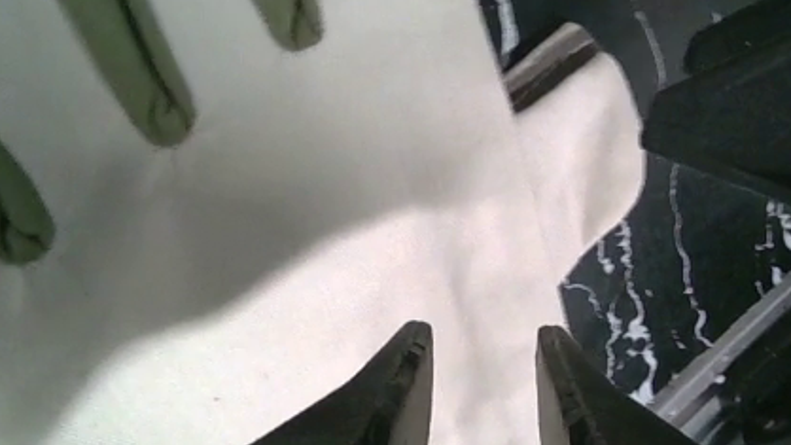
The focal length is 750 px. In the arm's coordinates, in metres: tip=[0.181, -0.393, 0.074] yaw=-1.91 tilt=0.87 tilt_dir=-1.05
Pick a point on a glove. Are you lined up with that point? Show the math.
Glove: pixel (273, 222)
Where the gripper would land if it went straight down: (380, 288)
Gap right in the picture ≈ -0.024 m
Gap up in the picture ≈ 0.019 m
Picture right, in the arm's axes = (cos(yaw), sin(yaw)) = (cos(-1.91), sin(-1.91)) = (-0.333, -0.943)
Picture up, in the arm's axes = (-sin(yaw), cos(yaw)) = (0.943, -0.333)
Move = gap right * picture right + gap up * picture up = -0.024 * (-0.333, -0.943) + 0.019 * (0.943, -0.333) = (0.026, 0.016) m
Target = tip + move = (0.181, -0.393) + (0.026, 0.016) = (0.207, -0.377) m
Distance to move = sqrt(0.026^2 + 0.016^2) = 0.031 m
Lined up (within 0.02 m)? 0.031 >= 0.02, so no
